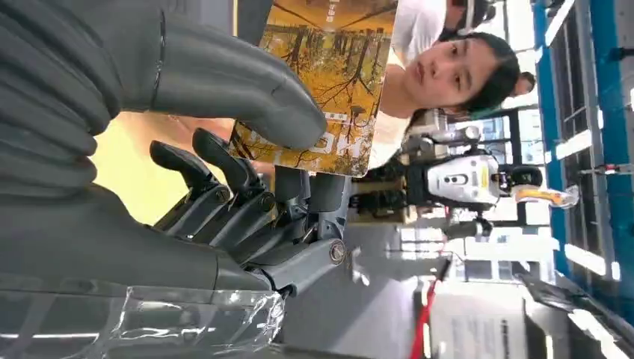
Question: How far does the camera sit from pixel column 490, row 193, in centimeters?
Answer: 183.0

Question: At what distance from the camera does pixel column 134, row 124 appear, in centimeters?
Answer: 44.1

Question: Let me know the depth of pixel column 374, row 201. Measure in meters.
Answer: 2.266

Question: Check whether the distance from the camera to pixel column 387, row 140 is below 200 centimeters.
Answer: yes

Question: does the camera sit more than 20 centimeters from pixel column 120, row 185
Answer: yes

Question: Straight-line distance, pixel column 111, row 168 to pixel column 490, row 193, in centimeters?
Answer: 189.2

